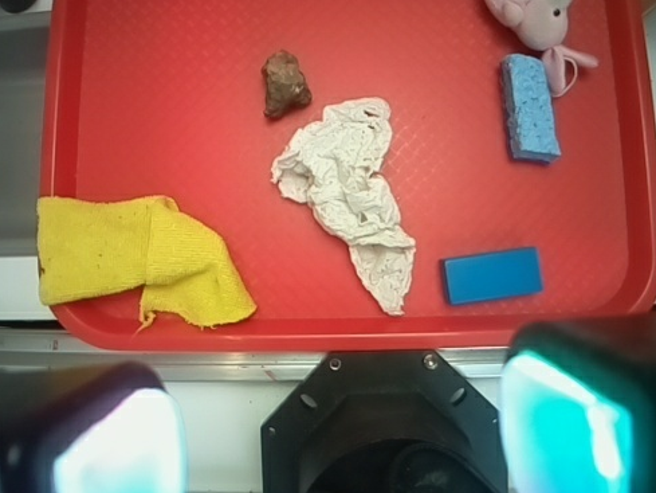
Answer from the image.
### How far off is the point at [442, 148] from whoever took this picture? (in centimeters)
28 centimeters

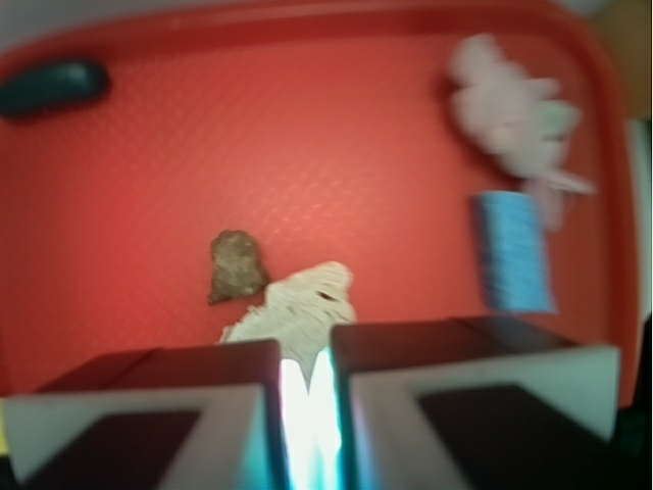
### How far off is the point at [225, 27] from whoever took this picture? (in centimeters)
17 centimeters

